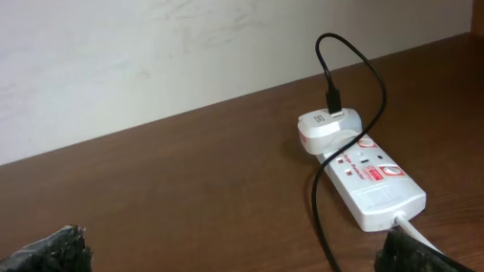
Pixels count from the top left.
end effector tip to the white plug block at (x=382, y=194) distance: 24 cm.
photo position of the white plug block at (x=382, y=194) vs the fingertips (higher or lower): Higher.
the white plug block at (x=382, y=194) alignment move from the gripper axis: 14 cm to the right, then 10 cm down.
